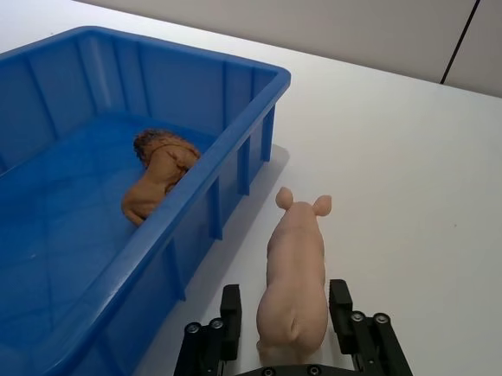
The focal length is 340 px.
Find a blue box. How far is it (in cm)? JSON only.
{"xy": [217, 63], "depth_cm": 25.8}
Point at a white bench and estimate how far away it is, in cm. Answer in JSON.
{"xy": [415, 173], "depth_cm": 30.7}
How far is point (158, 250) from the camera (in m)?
0.126
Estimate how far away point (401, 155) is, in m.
0.325
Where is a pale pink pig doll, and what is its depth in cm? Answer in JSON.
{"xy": [294, 260], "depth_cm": 15.5}
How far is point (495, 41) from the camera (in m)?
0.413
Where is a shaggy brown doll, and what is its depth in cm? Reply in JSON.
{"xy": [157, 177], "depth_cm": 21.2}
